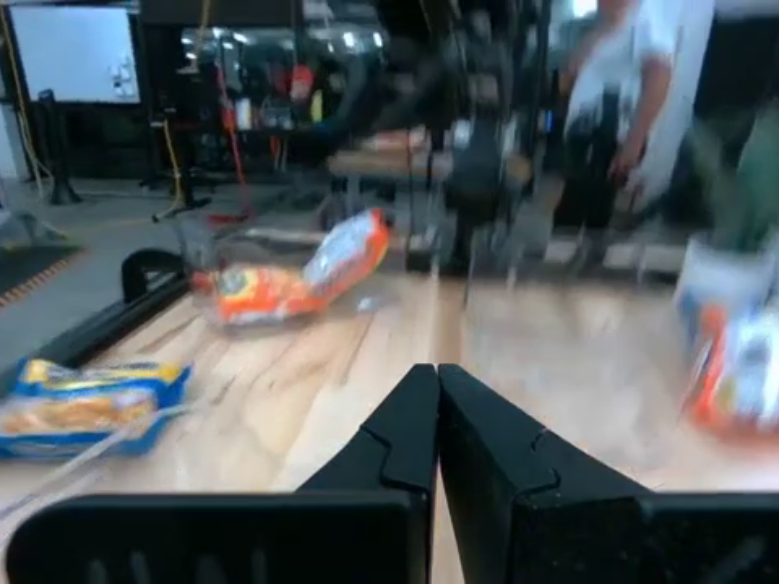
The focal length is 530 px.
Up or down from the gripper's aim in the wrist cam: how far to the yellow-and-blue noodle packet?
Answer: 14.7 centimetres down.
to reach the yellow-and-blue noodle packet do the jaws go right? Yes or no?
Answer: No.
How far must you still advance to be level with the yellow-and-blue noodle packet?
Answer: 22.8 centimetres.
